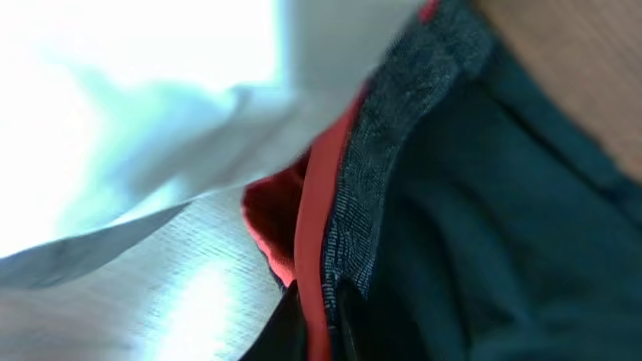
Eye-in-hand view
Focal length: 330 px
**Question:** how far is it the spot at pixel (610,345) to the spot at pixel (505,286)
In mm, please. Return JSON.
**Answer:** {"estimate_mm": 97}

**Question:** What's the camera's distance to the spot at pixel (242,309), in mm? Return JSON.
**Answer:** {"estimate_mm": 186}

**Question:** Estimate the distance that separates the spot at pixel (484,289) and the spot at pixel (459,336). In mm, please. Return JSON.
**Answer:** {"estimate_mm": 35}

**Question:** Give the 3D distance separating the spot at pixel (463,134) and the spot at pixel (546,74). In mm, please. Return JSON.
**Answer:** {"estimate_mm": 54}

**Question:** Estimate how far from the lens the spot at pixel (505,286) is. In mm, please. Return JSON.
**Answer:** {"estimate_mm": 214}

